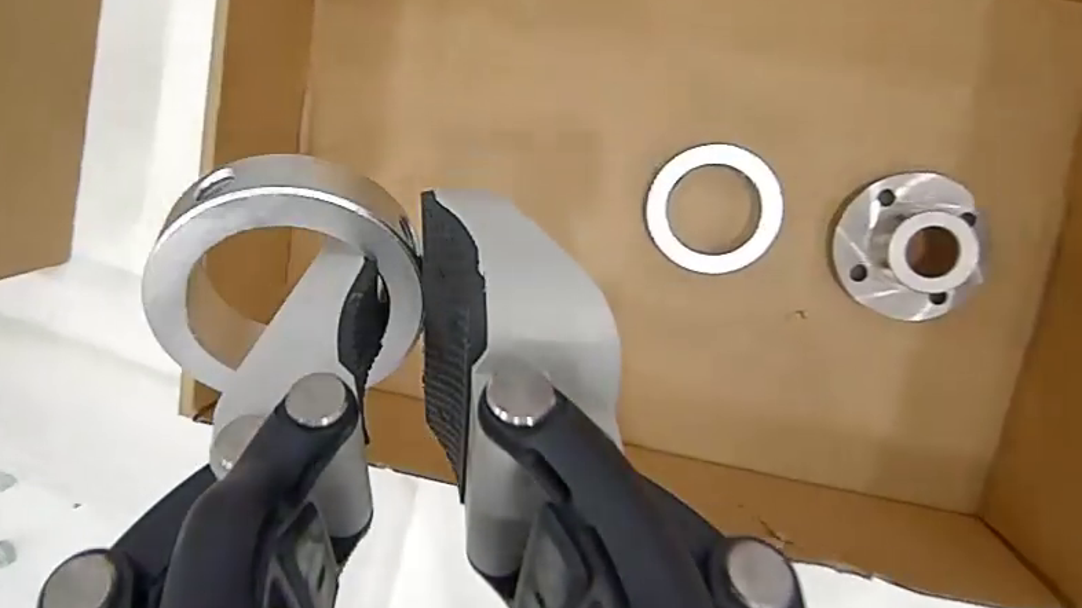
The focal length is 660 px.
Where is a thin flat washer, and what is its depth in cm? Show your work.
Location: (658, 208)
Endpoints: (644, 209), (783, 209)
Span in pixels = 783 − 644 = 139 px
Physical span ≈ 5.3 cm
Depth = focal length × physical span ÷ span in pixels = 660 × 5.3 ÷ 139 = 25.2 cm
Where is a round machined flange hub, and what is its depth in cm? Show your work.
Location: (870, 253)
Endpoints: (907, 174), (907, 322)
Span in pixels = 322 − 174 = 148 px
Physical span ≈ 5.7 cm
Depth = focal length × physical span ÷ span in pixels = 660 × 5.7 ÷ 148 = 25.4 cm
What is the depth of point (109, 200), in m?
0.332
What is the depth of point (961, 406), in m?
0.254
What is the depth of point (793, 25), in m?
0.255
